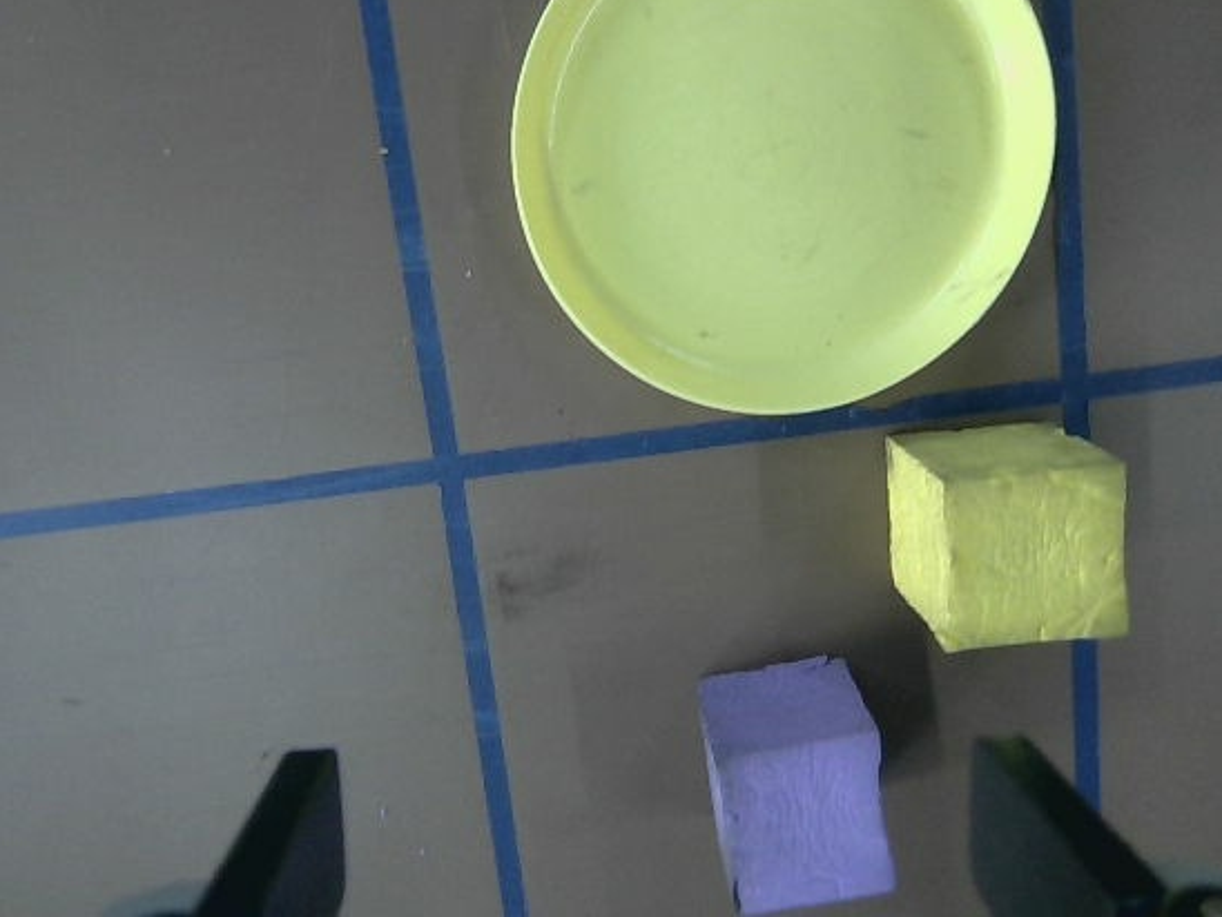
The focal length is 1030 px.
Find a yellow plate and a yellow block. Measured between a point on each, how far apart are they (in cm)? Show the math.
Yellow plate: at (783, 123), depth ≈ 36.6 cm
Yellow block: at (1006, 536), depth ≈ 33.5 cm
Offset across the image ≈ 15.6 cm
Depth offset = 36.6 - 33.5 = 3.1 cm
Total distance = √(offset across the image² + depth offset²) = √(15.6² + 3.1²) = 15.9 cm
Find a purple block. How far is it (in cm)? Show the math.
Position in the image: (799, 786)
Edge pixels: (713, 797), (880, 772)
Size in the image = √((880 - 713)² + (797 - 772)²) = 169 px
True size ≈ 5.9 cm
Distance from the camera = focal length · true size / size in the image = 1030 · 5.9 / 169 = 36.0 cm
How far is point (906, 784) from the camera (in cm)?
41.8
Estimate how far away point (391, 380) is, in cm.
38.9
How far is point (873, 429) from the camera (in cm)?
38.9
